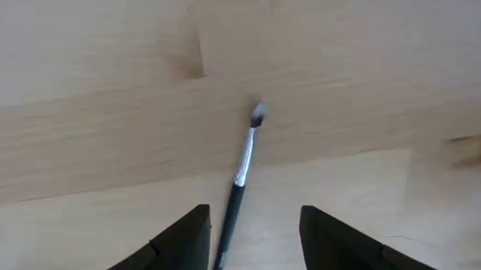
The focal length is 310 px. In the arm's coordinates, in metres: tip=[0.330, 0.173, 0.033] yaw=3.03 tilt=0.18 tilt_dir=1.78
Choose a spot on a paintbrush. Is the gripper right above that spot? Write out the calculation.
Paintbrush: at (238, 187)
Spot straight below the gripper: (246, 158)
Offset right in the picture ≈ -0.003 m
Offset up in the picture ≈ -0.016 m
Picture right, in the arm's axes = (cos(yaw), sin(yaw)) = (cos(3.03), sin(3.03)) = (-0.994, 0.111)
Picture up, in the arm's axes = (-sin(yaw), cos(yaw)) = (-0.111, -0.994)
Move = offset right × picture right + offset up × picture up = -0.003 × (-0.994, 0.111) + (-0.016) × (-0.111, -0.994) = (0.005, 0.016) m
New position = tip + move = (0.330, 0.173) + (0.005, 0.016) = (0.335, 0.189) m
Length of the move = √(0.005² + 0.016²) = 0.017 m
Lined up (within 0.02 m)? 0.017 < 0.02, so yes
